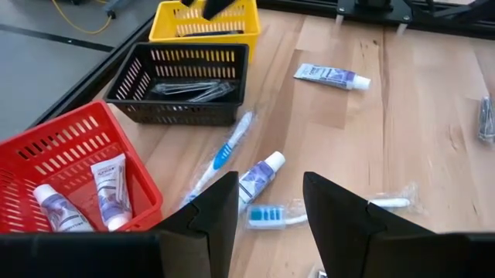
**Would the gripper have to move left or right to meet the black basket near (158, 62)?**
I'd say left.

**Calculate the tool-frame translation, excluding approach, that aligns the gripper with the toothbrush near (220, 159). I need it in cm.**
To line the gripper up with the toothbrush near (220, 159) in its own frame, it should move 4.2 centimeters left and 5.6 centimeters down.

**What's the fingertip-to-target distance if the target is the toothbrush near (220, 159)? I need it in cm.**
16.9 centimeters away.

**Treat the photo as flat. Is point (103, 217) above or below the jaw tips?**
In the photo, point (103, 217) is below the jaw tips.

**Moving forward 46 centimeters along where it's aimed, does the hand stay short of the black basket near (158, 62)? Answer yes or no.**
No

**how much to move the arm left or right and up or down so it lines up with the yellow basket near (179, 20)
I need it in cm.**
12.8 centimeters left and 10.3 centimeters up should do it.

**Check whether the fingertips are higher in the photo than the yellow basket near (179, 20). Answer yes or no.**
No.

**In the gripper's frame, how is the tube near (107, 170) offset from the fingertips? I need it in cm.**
The TCP reaches the tube near (107, 170) after a tool-frame translation of 15.8 centimeters left, 6.1 centimeters down and 13.5 centimeters forward.

